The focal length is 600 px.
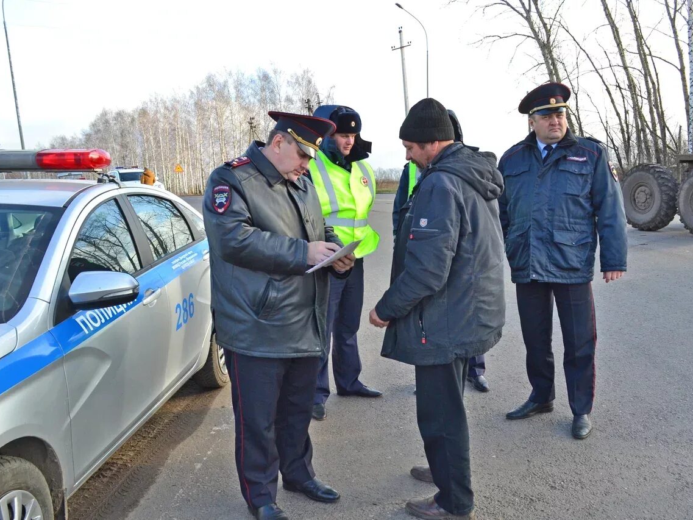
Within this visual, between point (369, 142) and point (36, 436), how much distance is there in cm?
264

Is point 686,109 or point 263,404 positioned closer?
point 263,404

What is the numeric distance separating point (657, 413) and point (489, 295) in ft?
5.95

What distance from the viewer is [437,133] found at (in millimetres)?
2682

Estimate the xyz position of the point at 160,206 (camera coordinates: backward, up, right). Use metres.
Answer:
(-3.94, 0.35, -1.21)

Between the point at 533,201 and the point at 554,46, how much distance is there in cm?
2250

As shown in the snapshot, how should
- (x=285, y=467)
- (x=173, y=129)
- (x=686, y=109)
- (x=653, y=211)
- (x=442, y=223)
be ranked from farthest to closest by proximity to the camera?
(x=173, y=129) > (x=686, y=109) > (x=653, y=211) > (x=285, y=467) > (x=442, y=223)

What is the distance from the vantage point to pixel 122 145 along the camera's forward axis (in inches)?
2455

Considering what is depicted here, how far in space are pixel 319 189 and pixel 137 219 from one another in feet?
3.60

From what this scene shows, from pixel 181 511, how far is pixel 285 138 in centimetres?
182

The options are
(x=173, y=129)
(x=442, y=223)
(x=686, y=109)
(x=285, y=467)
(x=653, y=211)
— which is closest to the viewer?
(x=442, y=223)

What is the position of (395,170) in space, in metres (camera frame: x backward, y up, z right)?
(-42.56, 6.27, 3.48)

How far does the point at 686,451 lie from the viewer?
3.24 metres

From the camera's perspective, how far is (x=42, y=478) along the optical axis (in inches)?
86.6

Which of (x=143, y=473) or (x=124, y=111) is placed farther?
(x=124, y=111)

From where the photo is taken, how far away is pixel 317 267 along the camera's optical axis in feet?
7.97

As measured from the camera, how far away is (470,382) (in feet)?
14.5

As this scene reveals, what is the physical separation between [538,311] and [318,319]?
168cm

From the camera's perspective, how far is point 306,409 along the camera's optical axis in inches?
113

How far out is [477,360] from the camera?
434cm

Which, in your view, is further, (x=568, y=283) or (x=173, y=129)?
(x=173, y=129)

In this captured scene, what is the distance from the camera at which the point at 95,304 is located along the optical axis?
98.6 inches

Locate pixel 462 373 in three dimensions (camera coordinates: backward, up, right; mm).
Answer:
(-2760, -518, 529)
